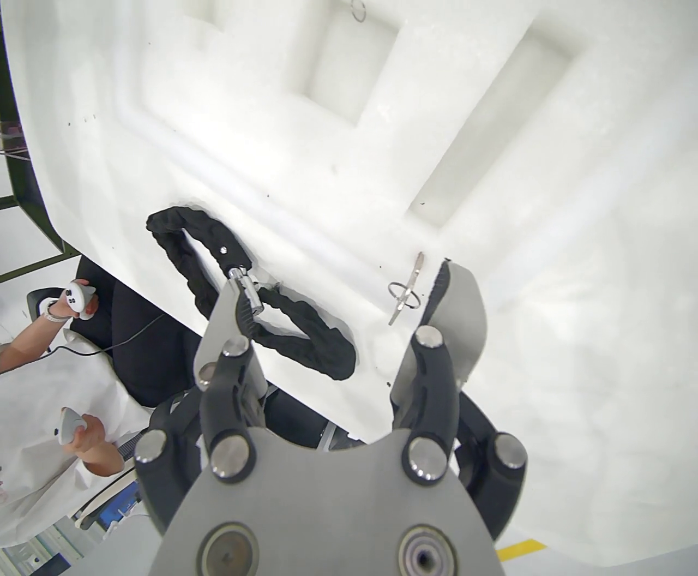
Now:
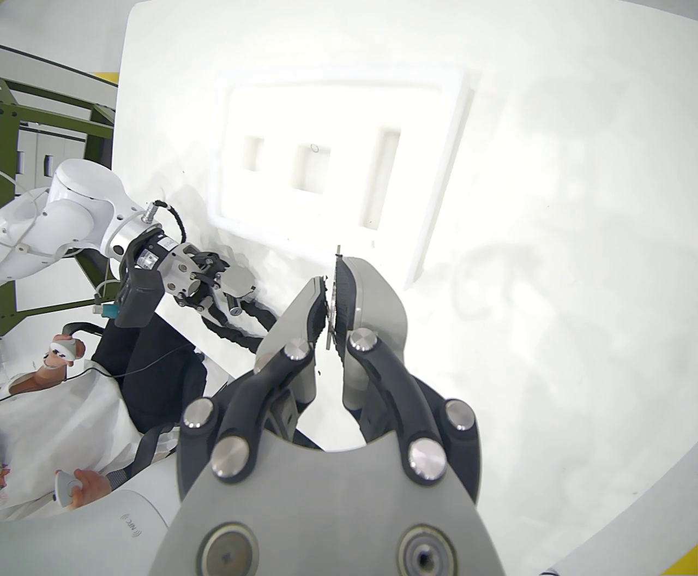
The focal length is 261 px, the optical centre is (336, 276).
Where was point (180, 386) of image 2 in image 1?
[180, 353]
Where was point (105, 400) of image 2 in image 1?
[96, 375]
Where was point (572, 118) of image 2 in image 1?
out of view
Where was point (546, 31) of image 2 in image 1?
out of view
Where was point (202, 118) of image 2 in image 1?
out of view
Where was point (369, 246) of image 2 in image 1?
[567, 219]
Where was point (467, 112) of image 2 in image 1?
out of view
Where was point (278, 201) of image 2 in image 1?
[330, 99]
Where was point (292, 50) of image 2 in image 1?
out of view
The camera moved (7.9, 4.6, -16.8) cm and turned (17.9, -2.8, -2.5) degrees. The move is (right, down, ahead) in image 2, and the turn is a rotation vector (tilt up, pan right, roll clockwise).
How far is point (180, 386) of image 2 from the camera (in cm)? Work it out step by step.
Same point in image 1: (180, 353)
Lens distortion: small
Corrected for the turn = (180, 353) rotated by (-17.9, 2.8, 2.5) degrees = (169, 442)
Disparity in y = 442 - 386 = 56 px
Pixels from centre = 442 - 276 = 166 px
Depth = (focal length * move down - pixels from centre * move ahead) / disparity = (261 * 4.6 - 166 * (-16.8)) / 56 = (1200.6 - (-2788.8)) / 56 = 3989.4 / 56 = 71.2 cm
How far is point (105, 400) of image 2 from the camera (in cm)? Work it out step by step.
Same point in image 1: (96, 375)
Lens distortion: too large to triangulate
Depth ≈ 68.1 cm
